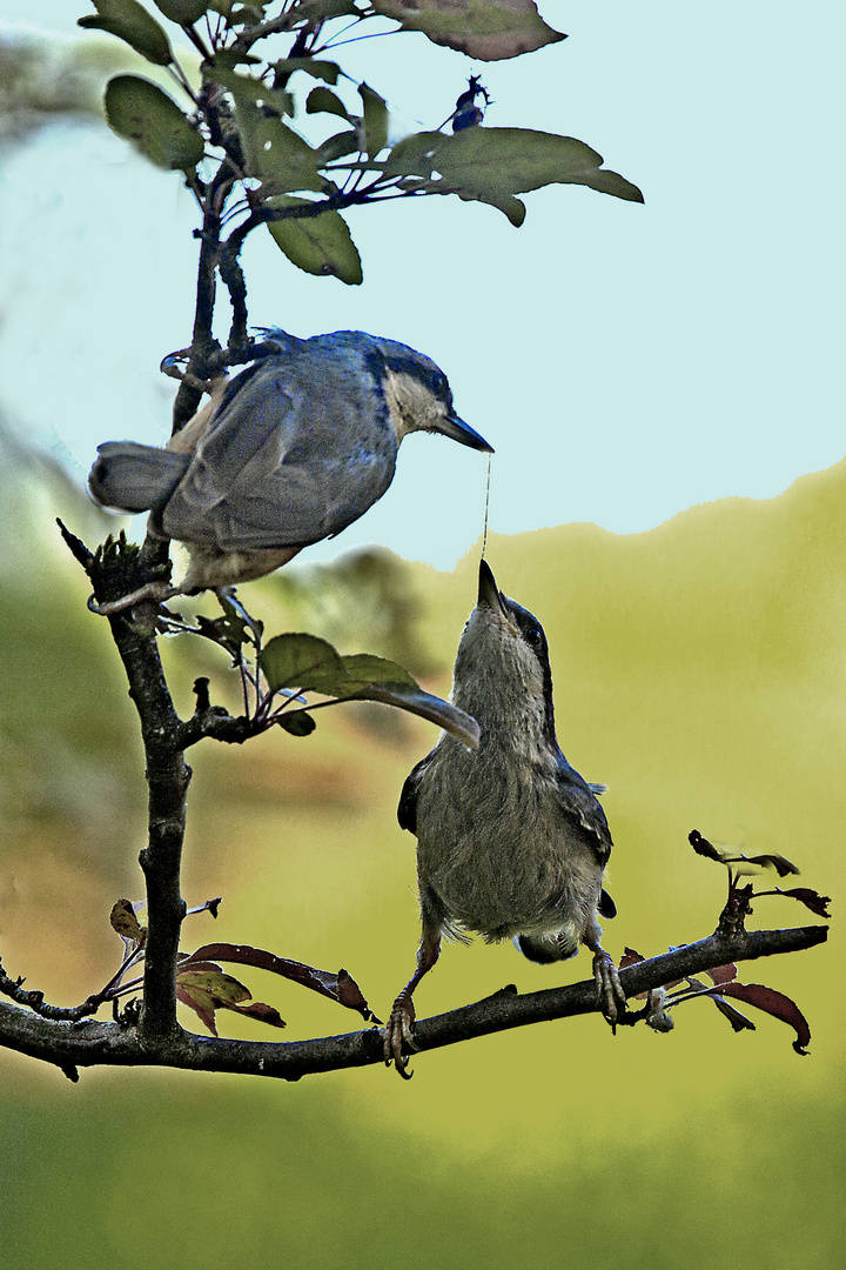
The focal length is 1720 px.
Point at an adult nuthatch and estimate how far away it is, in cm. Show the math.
Pixel: (507, 816)
Endpoints: (403, 1073), (483, 561)
Size in pixels = sqrt((483 - 403)**2 + (1073 - 561)**2) = 518 px
Physical size ~ 13.0 cm
Depth = focal length * physical size / size in pixels = 1720 * 13.0 / 518 = 43.2 cm
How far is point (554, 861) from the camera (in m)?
0.434
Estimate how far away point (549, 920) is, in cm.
44.1
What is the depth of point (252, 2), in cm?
30.1
